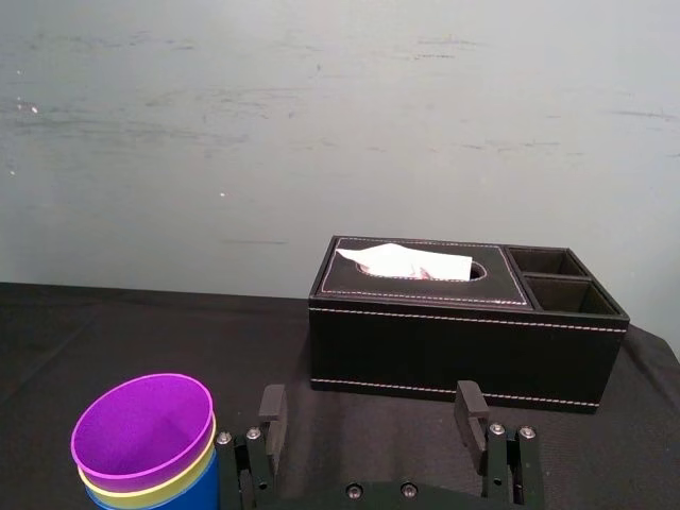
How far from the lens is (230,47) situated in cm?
63.2

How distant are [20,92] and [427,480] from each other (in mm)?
847

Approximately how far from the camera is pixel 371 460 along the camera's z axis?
304mm

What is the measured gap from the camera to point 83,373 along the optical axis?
15.10 inches

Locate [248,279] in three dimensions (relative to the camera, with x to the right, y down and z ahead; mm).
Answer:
(-184, 35, 804)

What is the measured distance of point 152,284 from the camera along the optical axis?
0.833 m

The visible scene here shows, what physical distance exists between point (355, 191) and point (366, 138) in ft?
0.292

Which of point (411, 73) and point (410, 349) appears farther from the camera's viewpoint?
point (411, 73)

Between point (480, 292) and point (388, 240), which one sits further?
point (388, 240)

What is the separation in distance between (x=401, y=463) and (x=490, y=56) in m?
0.558

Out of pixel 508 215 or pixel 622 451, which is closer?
pixel 622 451

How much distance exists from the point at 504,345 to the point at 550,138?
1.457 ft

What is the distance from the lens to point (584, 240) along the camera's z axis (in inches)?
27.45

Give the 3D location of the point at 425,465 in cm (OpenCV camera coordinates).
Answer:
(5.9, 14.8, 30.1)

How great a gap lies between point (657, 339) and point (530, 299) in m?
0.219

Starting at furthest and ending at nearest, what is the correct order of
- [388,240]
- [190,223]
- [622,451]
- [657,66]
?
[190,223] > [657,66] > [388,240] > [622,451]

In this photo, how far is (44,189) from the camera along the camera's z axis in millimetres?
769

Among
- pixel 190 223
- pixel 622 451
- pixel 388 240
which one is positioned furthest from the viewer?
pixel 190 223

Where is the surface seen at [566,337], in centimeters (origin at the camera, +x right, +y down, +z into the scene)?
(16.7, 5.7, 31.3)

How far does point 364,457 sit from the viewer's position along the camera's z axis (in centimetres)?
30.7

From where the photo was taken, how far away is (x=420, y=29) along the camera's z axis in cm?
59.3

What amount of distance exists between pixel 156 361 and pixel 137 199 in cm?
45.8

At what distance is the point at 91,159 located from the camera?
2.404ft
